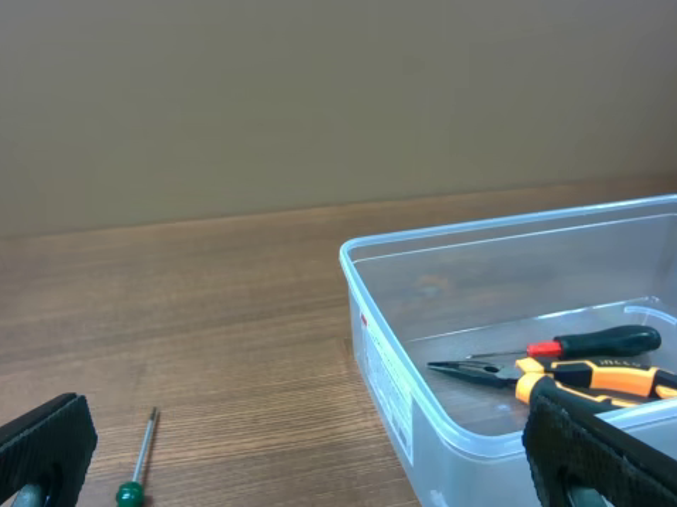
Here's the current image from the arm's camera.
**If the gripper moves 38 centimeters in the direction it points, is it still short of the pliers at (533,374), or not?
1: No
2: Yes**
1

**Is the screwdriver at (630,339) found on the right side of the jaws from the camera's view?
1: Yes
2: No**
1

**The container at (492,285) sideways from the fingers: how far?
1: right 14.6 centimeters
2: left 14.6 centimeters**
1

**Question for the scene: gripper goes 50 centimeters ahead in its facing direction — is the container at (492,285) still beyond it?
1: No
2: Yes**
1

**Relative to my gripper, is the pliers at (533,374) on the left or the right?
1: left
2: right**
2

